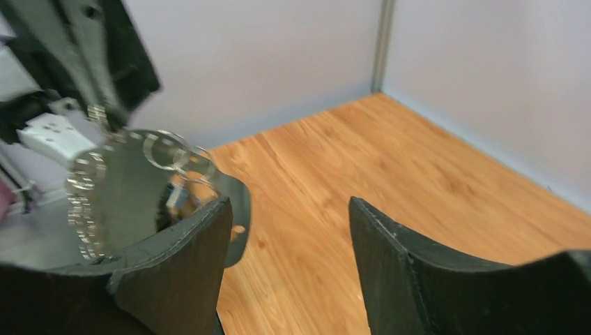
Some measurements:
Find the depth of the surface at (382, 121). [m]
Roughly 0.865 m from the viewpoint.

What's the range from the camera to the surface at (305, 294)? [m]
Estimated at 0.492 m.

What's the range from the camera to the surface at (364, 172)? [m]
About 0.705 m from the camera.

